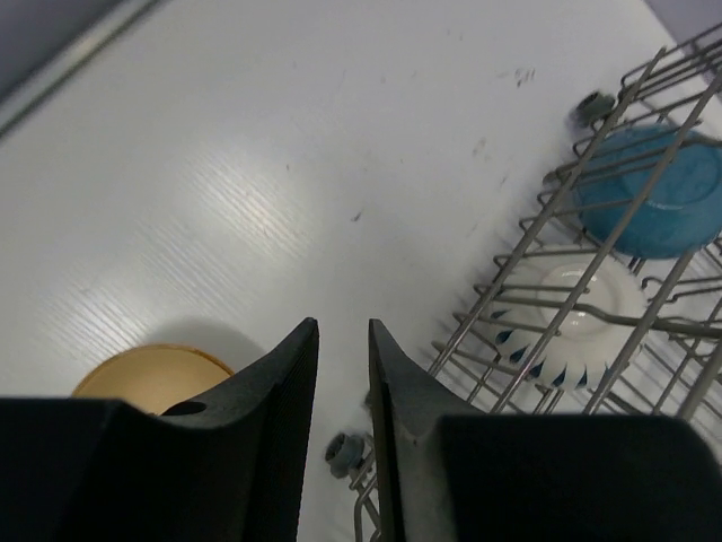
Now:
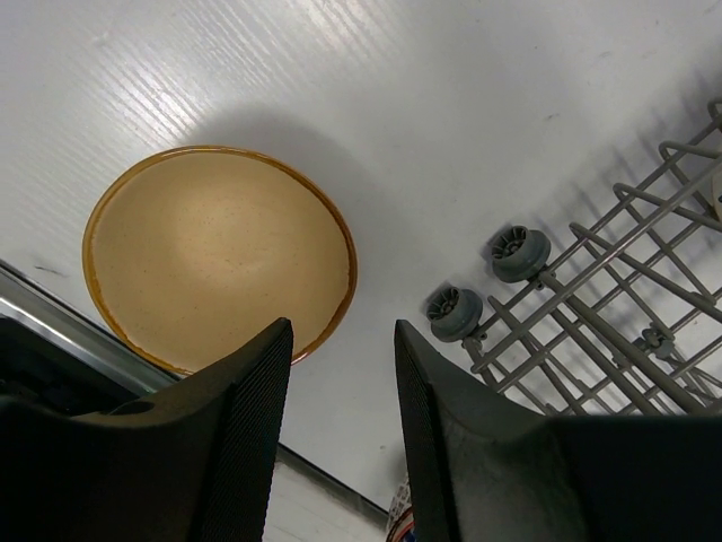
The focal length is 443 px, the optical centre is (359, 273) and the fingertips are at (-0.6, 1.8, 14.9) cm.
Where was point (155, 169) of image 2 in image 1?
[115, 365]
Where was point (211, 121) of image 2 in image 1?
[156, 331]
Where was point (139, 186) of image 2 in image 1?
[103, 379]
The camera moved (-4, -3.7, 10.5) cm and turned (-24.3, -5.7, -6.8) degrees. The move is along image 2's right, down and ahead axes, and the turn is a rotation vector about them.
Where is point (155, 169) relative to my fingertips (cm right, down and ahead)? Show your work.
Match in image 1: (115, 365)
Lens distortion: small, but the parallax is too slight for a reliable depth
Depth ≈ 17.6 cm
Right of the camera = (x - centre x) · depth / focal length = (155 - 359) · 17.6 / 443 = -8.1 cm
Down from the camera = (y - centre y) · depth / focal length = (169 - 273) · 17.6 / 443 = -4.1 cm
From the fingertips = (right, down, depth) - fingertips = (-8.1, -4.1, 17.6) - (-0.6, 1.8, 14.9) = (-7.5, -5.9, 2.7) cm
Between the fingers? no
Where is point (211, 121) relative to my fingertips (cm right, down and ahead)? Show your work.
Match in image 1: (156, 331)
Lens distortion: small
Corrected for the turn = (156, 331) rotated by (24.3, 5.7, 6.8) degrees = (206, 118)
Disparity in x = 206 - 211 = -5 px, too small to triangulate
Depth ≈ 22.4 cm
Right of the camera = (x - centre x) · depth / focal length = (211 - 359) · 22.4 / 443 = -7.5 cm
Down from the camera = (y - centre y) · depth / focal length = (121 - 273) · 22.4 / 443 = -7.7 cm
From the fingertips = (right, down, depth) - fingertips = (-7.5, -7.7, 22.4) - (-0.6, 1.8, 14.9) = (-6.9, -9.5, 7.5) cm
Between the fingers? no
